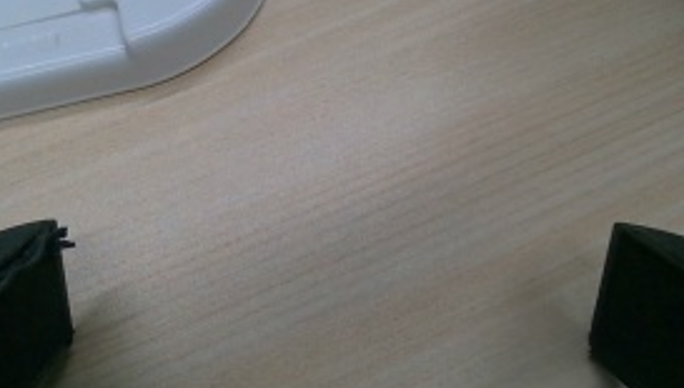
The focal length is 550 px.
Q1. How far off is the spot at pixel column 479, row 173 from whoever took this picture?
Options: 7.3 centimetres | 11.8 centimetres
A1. 11.8 centimetres

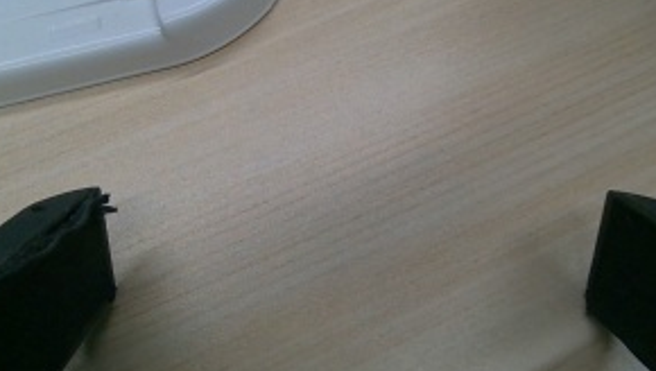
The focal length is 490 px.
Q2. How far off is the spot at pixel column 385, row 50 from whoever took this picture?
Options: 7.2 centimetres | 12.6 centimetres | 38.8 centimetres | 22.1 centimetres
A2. 12.6 centimetres

